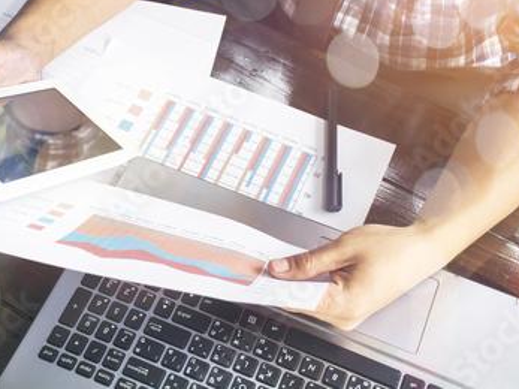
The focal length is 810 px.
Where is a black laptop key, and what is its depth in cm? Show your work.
Position in the image: (168, 332)
Edge pixels: (145, 325), (187, 340)
Apparent span = sqrt((187 - 145)^2 + (340 - 325)^2) = 45 px
Physical span: about 3.1 cm
Distance from the camera = focal length * physical span / apparent span = 810 * 3.1 / 45 = 55.8 cm
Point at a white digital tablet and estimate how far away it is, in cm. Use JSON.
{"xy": [18, 138], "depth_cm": 60.8}
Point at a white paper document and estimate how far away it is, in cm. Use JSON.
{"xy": [126, 240], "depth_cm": 55.4}
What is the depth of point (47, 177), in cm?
58.7
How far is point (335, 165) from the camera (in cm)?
65.5
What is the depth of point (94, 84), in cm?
67.8
